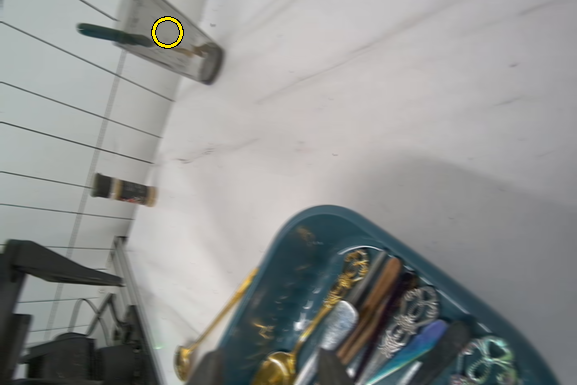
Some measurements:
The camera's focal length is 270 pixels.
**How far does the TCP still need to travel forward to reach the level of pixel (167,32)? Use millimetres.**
366 mm

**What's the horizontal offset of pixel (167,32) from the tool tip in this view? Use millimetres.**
138 mm left

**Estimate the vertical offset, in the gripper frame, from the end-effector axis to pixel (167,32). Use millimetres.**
122 mm up

